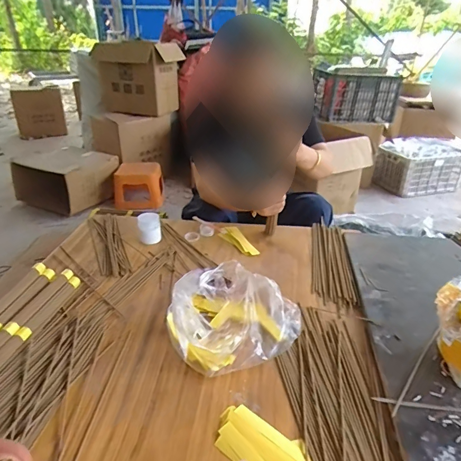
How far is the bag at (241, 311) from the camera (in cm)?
64.5
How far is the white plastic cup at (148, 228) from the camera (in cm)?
93.4
